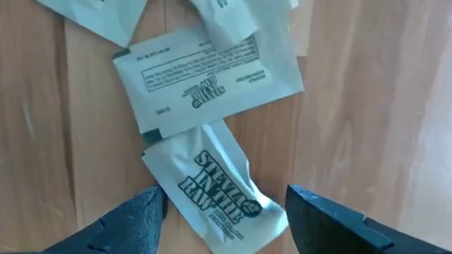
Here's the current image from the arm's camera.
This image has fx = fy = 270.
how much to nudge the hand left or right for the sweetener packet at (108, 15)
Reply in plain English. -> Measured sideways from the fingers, the position of the sweetener packet at (108, 15) is 4.1 cm left.
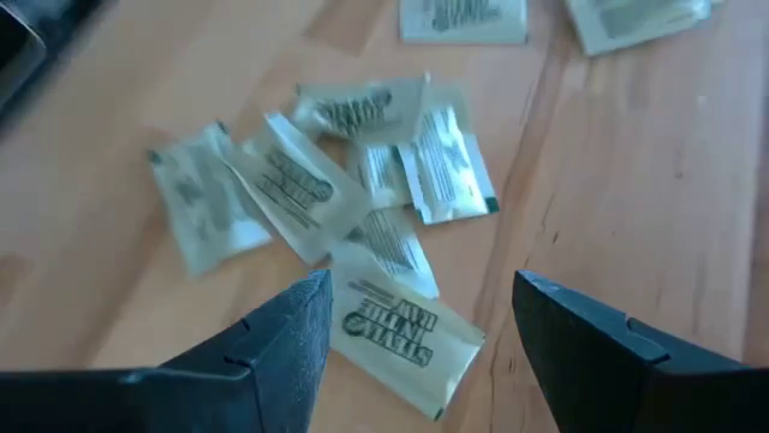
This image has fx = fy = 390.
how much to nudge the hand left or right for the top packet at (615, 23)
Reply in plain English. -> Measured sideways from the fingers, the position of the top packet at (615, 23) is 9.9 cm right.
